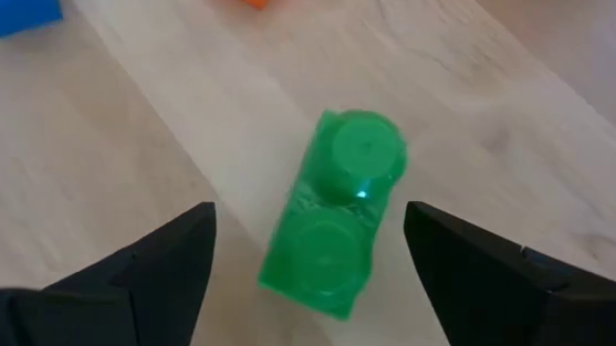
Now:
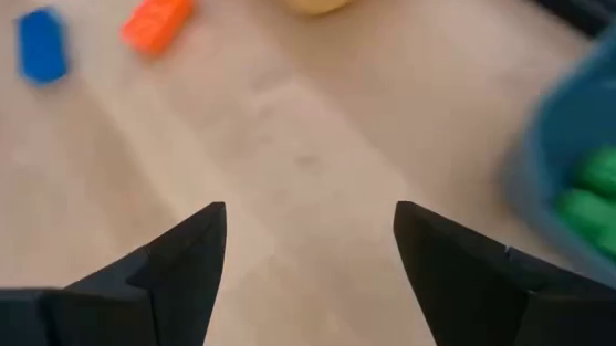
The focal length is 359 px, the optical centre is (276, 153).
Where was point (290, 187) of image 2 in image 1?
hidden
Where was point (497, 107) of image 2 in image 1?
out of view
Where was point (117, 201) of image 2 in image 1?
hidden
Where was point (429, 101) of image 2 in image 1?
out of view
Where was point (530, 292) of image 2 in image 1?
on the gripper
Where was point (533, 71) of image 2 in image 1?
out of view
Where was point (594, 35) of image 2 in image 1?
out of view
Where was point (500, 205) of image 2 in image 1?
out of view
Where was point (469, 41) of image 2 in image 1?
out of view
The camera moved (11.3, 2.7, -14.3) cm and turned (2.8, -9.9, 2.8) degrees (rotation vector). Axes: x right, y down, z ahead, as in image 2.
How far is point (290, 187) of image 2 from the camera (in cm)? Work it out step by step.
In image 1: hidden, so can't triangulate
Depth by eye ≈ 24.7 cm
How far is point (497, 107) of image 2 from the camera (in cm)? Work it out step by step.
In image 1: out of view, so can't triangulate
Depth by eye ≈ 23.7 cm
